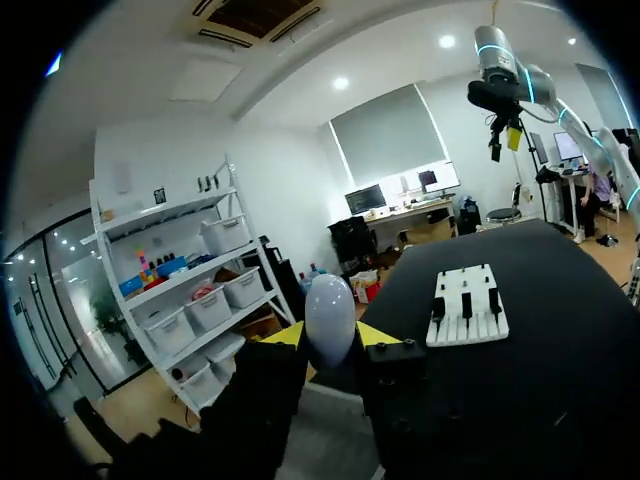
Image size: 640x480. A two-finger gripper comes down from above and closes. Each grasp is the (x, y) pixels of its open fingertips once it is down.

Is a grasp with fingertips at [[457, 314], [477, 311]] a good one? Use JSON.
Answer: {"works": true}

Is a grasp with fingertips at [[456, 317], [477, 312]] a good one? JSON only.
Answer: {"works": true}

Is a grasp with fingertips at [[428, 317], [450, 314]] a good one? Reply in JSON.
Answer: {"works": true}

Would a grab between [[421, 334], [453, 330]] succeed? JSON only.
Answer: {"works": false, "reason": "misses"}

